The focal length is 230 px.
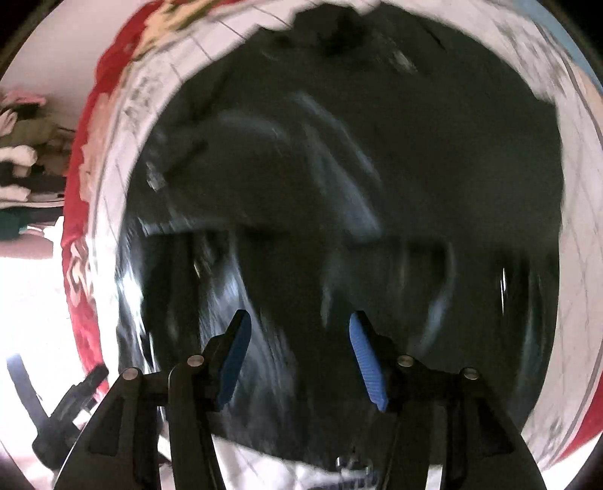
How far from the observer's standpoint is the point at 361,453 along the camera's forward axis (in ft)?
0.448

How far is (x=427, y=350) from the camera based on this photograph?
0.125 m

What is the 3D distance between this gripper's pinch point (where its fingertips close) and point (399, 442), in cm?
9.2

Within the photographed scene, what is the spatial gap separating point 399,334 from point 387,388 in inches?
2.95

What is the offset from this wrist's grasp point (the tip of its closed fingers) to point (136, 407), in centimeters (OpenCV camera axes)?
(-5.2, 1.1, -8.1)

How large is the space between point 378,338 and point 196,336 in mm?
151

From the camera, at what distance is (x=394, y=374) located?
7.1 centimetres

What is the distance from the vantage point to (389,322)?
0.443 ft

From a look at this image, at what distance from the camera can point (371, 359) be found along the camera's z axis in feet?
0.277

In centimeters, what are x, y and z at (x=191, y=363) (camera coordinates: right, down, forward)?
(-4.0, 4.0, 7.4)

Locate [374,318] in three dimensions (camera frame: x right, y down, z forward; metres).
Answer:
(0.048, 0.039, 0.139)

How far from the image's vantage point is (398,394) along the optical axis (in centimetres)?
6.3

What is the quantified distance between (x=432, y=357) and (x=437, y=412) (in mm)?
88

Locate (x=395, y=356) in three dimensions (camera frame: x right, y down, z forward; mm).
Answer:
(38, 39, 80)

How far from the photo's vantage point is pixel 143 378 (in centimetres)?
6.5

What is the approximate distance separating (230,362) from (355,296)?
0.292ft

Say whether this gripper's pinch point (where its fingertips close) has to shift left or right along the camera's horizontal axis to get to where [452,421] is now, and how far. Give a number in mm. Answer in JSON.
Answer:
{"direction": "right", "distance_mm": 49}

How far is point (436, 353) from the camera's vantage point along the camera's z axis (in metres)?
0.123

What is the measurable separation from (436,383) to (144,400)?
101mm

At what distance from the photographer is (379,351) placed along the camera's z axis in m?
0.084
